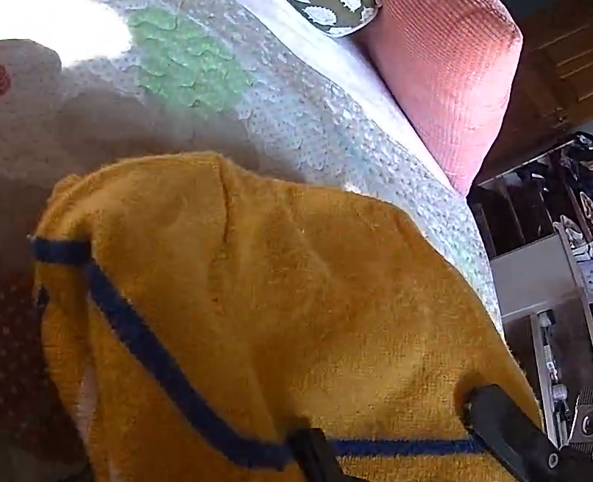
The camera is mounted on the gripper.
Query: the depth at the point at (24, 370) (cm)?
Result: 11.6 centimeters
Query: Distance from the point at (471, 118) to the point at (511, 307) (cm)?
Result: 129.9 centimeters
Query: What's nearer the camera in this picture, the point at (351, 399) or the point at (471, 118)?
Result: the point at (351, 399)
Query: closer to camera: the point at (525, 76) or the point at (511, 307)?
Result: the point at (511, 307)
Query: From this vantage point, how far off is the point at (34, 329) (cm)?
Result: 12.4 centimeters
Query: In this picture, how far from the camera is the point at (90, 277) (cm)?
Result: 9.0 centimeters
